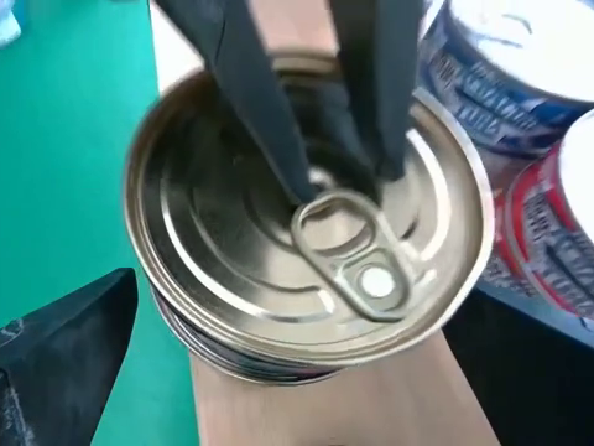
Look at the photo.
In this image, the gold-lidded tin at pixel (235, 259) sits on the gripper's left.
